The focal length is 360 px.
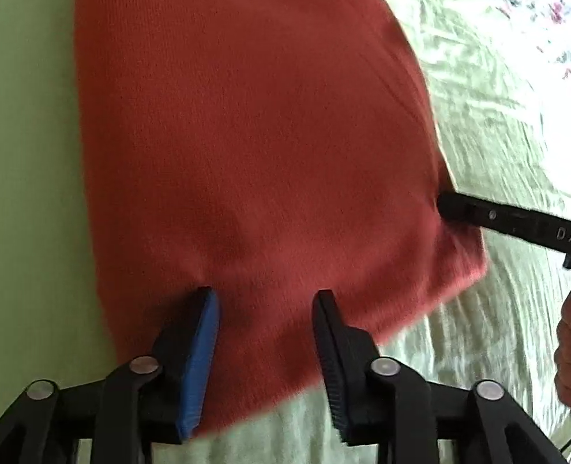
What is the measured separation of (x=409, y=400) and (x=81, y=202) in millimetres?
146

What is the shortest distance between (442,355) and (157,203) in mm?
231

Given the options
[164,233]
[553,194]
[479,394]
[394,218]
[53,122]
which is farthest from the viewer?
[553,194]

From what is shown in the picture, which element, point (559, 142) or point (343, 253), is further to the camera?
point (559, 142)

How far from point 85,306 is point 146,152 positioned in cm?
7.2

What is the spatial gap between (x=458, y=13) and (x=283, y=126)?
15.94 inches

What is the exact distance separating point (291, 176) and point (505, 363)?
0.867 feet

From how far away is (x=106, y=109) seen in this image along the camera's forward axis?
114 millimetres

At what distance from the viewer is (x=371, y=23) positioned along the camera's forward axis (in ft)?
0.661

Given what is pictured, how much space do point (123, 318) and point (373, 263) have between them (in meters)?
0.111

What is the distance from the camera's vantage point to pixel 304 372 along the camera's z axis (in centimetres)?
14.4

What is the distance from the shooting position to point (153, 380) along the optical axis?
2.84 inches

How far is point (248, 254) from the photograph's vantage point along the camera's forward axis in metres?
0.131

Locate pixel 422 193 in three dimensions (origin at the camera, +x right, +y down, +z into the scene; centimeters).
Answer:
(7.7, -2.0, 18.9)

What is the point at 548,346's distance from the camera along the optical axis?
29.4cm

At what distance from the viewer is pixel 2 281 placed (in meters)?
0.115

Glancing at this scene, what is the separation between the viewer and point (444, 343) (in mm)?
246

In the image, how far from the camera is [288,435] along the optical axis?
0.564 ft

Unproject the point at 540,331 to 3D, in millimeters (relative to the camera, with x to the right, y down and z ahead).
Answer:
(265, 107, 292)

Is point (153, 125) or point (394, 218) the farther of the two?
point (394, 218)

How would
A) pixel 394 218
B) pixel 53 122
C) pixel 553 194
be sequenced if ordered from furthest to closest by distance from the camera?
pixel 553 194, pixel 394 218, pixel 53 122

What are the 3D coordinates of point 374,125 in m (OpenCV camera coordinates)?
(0.047, -0.055, 0.178)

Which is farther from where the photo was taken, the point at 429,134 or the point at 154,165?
the point at 429,134
